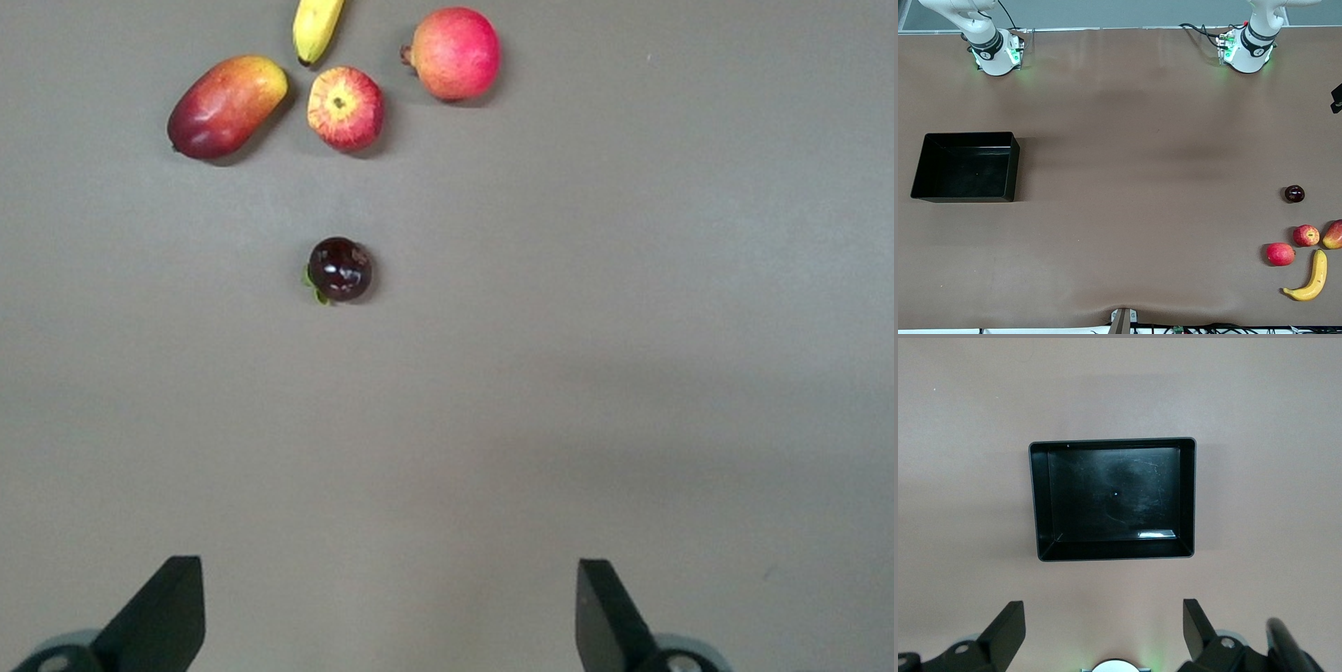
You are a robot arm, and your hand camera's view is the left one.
### How far does the camera sit from the apple at column 344, row 109? (in cm) Round it.
55

### In this photo, does the banana at column 327, row 0 lie less than 28 cm from the point the shot was taken from?
No.

### Is the spot at pixel column 827, row 249 less than 100 cm from the camera?
Yes.

### Estimate the camera's range to the spot at pixel column 106, row 270. (in cm) Round it.
64

